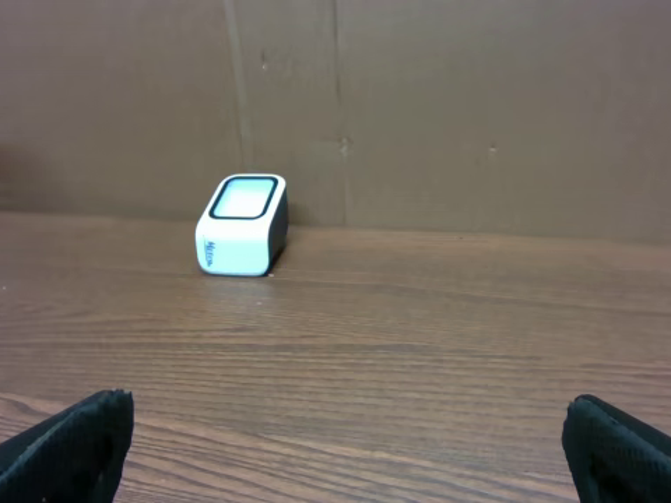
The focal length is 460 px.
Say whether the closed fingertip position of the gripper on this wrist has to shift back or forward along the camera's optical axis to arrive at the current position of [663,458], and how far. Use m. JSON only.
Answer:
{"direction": "back", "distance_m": 0.030}

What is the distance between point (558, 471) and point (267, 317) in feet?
0.925

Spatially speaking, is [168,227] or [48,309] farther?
[168,227]

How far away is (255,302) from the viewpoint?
1.582 ft

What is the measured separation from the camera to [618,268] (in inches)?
19.52

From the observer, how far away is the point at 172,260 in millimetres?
588

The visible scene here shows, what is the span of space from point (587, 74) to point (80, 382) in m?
0.594

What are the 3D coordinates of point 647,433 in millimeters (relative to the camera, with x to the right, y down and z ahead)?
(51, 30, 71)

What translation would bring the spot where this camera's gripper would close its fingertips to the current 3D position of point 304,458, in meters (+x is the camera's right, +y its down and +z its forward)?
(-0.023, 0.103, 0.206)

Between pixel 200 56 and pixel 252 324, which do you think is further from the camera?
pixel 200 56

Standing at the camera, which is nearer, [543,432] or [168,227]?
[543,432]

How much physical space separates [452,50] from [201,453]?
484 millimetres

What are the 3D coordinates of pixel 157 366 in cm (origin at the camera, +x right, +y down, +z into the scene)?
(-15.4, 10.0, 39.7)

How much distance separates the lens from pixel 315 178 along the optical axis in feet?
2.086

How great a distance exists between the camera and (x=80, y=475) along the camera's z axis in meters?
0.082

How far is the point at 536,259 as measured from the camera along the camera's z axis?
529mm

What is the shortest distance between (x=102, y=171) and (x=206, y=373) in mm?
494

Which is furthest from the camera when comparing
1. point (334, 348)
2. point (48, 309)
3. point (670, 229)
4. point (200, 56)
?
point (200, 56)

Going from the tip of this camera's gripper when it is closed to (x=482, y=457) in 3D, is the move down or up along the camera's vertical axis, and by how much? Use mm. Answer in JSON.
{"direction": "down", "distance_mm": 100}

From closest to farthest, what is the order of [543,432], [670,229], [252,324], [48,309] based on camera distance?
[543,432]
[252,324]
[48,309]
[670,229]

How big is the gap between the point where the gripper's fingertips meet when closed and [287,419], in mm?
256

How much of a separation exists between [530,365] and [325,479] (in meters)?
0.191

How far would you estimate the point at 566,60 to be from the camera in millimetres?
494

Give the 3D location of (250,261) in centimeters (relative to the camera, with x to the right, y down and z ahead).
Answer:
(-9.6, 1.2, 52.1)

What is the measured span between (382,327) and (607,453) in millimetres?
352

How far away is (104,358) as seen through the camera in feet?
1.354

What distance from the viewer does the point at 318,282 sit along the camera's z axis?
51.1 cm
